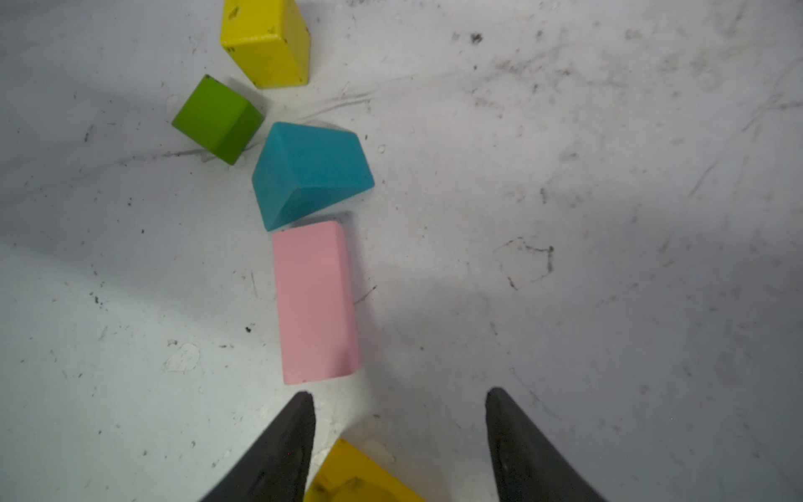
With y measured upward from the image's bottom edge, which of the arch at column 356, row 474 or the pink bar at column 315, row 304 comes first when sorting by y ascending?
The arch.
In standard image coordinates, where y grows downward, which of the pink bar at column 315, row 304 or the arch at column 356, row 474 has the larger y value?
The arch.
